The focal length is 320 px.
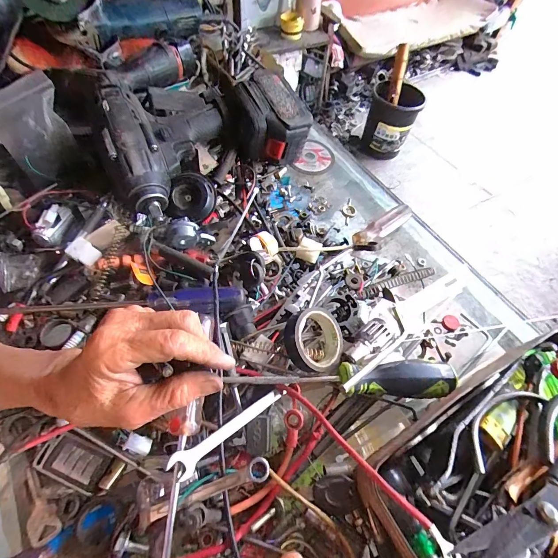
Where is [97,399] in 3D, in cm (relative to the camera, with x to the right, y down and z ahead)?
(-11.4, 7.6, 20.5)

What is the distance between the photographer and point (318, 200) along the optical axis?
17.66 inches

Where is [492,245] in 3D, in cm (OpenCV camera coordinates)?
(122.6, -19.2, 186.1)

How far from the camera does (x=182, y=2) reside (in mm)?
641

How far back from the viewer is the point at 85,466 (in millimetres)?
264

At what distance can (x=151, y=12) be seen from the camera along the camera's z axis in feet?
2.049

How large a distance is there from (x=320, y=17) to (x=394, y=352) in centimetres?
241.0

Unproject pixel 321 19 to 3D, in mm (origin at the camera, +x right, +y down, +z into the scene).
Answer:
(271, -1645, 2054)

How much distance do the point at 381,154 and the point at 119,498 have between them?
212.2cm

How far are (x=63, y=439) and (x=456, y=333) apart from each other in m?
0.389

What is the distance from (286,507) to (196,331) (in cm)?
16.6

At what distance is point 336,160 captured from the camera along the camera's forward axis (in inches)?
19.49

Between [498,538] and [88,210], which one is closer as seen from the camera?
[498,538]

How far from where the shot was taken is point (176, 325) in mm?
213

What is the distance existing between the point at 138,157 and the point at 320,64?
2.134m

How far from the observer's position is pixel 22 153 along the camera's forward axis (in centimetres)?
43.6

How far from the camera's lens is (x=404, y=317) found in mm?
350

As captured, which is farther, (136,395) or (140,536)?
(140,536)

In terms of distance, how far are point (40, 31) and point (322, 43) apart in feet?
5.893

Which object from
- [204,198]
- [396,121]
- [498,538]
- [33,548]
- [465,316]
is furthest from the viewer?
[396,121]

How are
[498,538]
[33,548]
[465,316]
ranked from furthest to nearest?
1. [465,316]
2. [33,548]
3. [498,538]

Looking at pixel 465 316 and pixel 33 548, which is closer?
pixel 33 548

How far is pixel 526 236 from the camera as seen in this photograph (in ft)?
6.105
